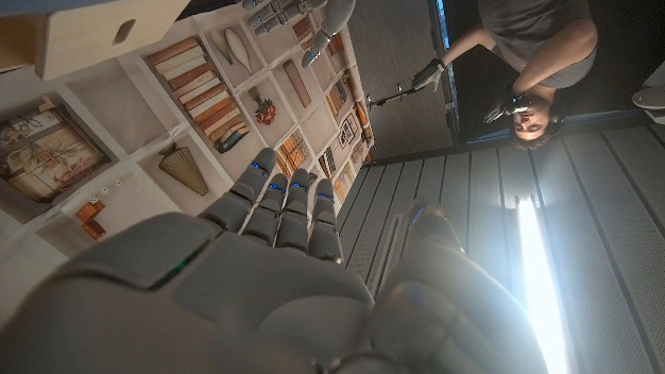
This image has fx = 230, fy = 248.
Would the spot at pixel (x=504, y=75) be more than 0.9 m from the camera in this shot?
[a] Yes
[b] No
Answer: a
